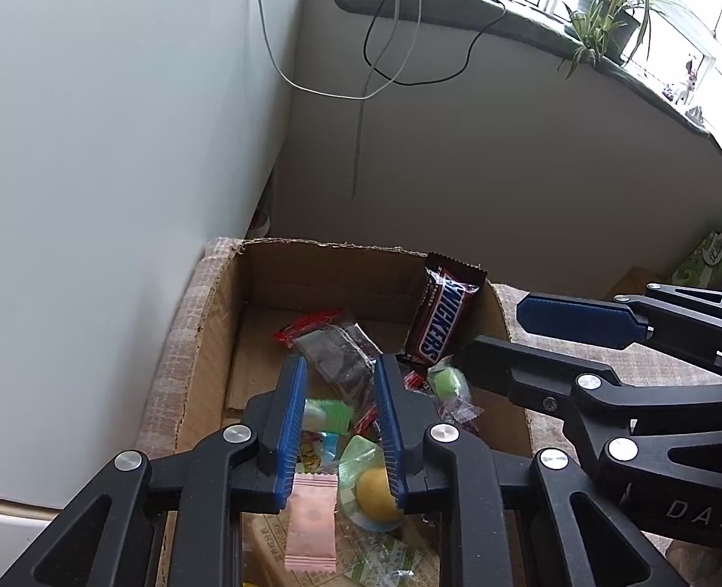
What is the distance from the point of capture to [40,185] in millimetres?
84

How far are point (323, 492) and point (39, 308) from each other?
142 mm

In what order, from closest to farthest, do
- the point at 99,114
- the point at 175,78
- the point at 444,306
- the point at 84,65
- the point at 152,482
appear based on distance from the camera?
the point at 152,482 < the point at 84,65 < the point at 99,114 < the point at 175,78 < the point at 444,306

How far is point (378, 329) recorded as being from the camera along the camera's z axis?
26.0 centimetres

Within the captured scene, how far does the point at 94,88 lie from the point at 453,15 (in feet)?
1.69

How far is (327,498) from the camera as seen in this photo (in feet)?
0.48

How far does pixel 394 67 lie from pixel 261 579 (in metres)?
0.61

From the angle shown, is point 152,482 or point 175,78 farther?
point 175,78

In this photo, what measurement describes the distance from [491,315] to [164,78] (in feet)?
0.78

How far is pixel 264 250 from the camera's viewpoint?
21.3 cm

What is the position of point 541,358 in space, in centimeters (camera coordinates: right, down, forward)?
(5.6, 2.1, 10.3)

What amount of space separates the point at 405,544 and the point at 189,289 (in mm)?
227

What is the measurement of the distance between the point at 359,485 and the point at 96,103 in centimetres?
20.2

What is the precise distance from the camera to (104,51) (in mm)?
92

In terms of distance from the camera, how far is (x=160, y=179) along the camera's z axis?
18.2cm

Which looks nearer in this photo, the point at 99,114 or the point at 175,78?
the point at 99,114

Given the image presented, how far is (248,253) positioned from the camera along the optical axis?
21.1cm

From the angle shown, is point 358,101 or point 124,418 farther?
point 358,101

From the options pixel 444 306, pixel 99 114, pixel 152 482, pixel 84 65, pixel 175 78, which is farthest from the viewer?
pixel 444 306

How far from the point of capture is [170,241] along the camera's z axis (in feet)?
0.71

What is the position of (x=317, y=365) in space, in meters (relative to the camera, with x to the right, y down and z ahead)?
(-0.025, 0.042, 0.207)

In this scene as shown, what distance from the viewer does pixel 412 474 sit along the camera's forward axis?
7.3cm

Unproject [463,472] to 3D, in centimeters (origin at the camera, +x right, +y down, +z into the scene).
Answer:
(2.2, 3.8, 6.8)
